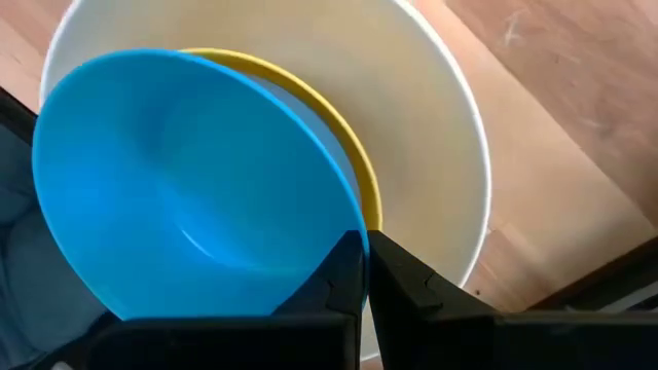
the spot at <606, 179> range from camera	6.0in
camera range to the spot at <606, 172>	6.0in
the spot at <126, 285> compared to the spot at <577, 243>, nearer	the spot at <126, 285>
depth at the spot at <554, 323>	1.4in
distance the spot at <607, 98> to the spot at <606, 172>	1.3in
